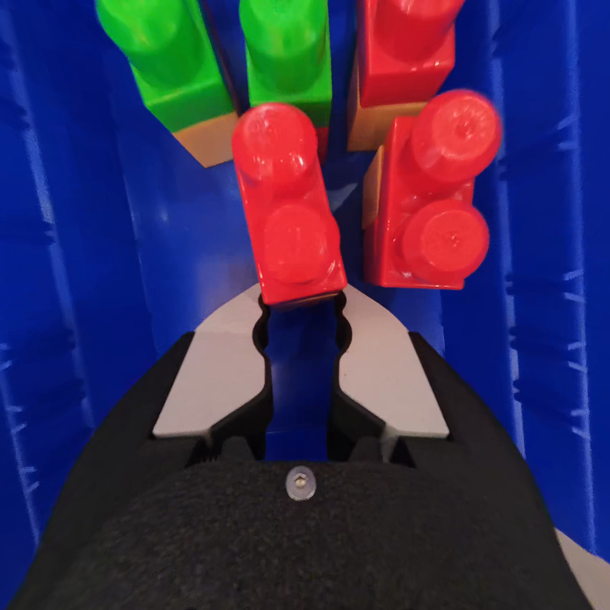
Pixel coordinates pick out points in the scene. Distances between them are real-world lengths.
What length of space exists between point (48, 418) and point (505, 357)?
0.193 m

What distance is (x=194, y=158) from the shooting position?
15.4 centimetres

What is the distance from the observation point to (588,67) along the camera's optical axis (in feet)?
0.236

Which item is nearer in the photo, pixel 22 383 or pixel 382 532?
pixel 382 532

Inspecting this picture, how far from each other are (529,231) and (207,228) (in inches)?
6.21

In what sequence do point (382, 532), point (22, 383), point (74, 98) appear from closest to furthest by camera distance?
point (382, 532) → point (22, 383) → point (74, 98)

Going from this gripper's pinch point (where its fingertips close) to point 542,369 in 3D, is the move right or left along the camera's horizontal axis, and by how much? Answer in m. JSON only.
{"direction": "right", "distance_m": 0.091}

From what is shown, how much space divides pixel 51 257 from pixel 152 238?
5.5 cm

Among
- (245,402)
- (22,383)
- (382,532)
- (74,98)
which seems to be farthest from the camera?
(74,98)

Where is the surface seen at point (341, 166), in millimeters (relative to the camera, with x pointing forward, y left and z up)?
(152, -22, 82)

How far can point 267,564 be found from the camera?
40 millimetres

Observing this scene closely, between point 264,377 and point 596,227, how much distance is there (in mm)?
107

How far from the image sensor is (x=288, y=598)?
0.120ft

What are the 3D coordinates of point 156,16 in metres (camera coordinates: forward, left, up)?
(0.077, 0.045, 0.087)

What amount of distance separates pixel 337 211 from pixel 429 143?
80 millimetres

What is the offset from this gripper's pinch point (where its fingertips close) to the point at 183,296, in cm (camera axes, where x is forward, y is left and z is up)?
(1.9, 7.6, -0.4)

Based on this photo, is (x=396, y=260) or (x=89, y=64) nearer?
(x=396, y=260)

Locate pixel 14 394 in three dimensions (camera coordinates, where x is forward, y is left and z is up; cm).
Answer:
(9.3, 10.5, -3.2)

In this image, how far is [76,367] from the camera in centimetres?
11.5

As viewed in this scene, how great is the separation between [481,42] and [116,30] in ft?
0.440

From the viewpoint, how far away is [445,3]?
75 millimetres

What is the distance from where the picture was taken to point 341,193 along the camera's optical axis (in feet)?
0.505

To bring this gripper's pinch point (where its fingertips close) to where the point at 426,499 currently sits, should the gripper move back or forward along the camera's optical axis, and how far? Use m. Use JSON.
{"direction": "back", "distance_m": 0.096}

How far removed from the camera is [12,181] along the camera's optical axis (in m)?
0.099

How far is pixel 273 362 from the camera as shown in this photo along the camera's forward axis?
16.5 centimetres

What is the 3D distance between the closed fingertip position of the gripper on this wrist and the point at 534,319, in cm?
10.1

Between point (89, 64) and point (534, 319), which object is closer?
point (534, 319)
